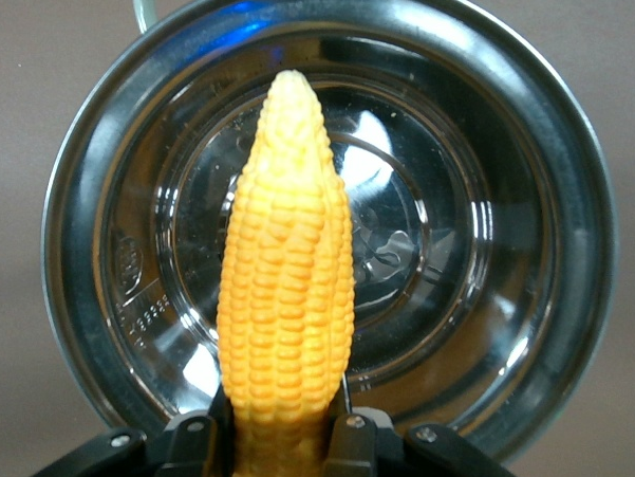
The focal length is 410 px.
Which is at less depth: the knobbly yellow corn at (x=286, y=301) or point (x=61, y=253)? Answer in a sentence.
Answer:
The knobbly yellow corn at (x=286, y=301) is closest.
How long would a straight line from the knobbly yellow corn at (x=286, y=301) to point (x=595, y=54) be? Tell me briefly.
Answer:
Roughly 0.29 meters.
Which is the more faraway one, point (x=565, y=378) or point (x=595, y=54)? Answer in a sentence.
Answer:
Point (x=595, y=54) sits farther back.
